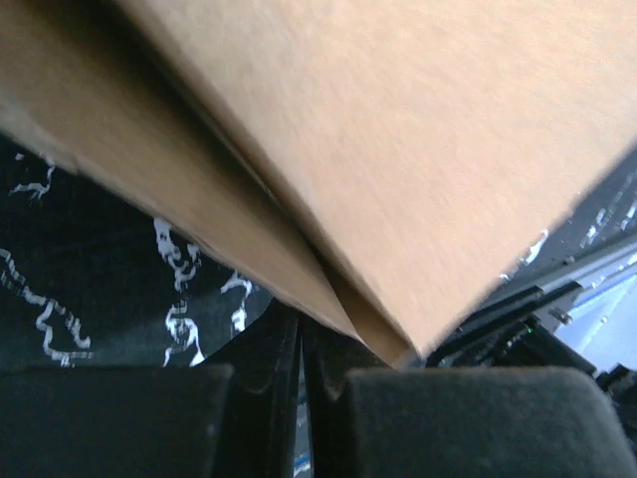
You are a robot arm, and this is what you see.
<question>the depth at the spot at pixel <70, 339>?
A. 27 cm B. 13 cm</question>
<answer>B</answer>
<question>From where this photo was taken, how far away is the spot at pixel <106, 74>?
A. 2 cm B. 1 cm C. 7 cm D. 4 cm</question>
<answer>C</answer>
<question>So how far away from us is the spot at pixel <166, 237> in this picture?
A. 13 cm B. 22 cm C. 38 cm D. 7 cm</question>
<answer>A</answer>
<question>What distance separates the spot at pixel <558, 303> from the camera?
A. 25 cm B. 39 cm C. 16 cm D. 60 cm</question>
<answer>B</answer>
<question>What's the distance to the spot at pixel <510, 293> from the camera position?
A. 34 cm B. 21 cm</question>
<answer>A</answer>
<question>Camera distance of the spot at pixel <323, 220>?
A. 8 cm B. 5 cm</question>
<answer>A</answer>
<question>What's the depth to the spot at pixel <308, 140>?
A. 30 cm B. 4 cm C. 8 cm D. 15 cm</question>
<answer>C</answer>
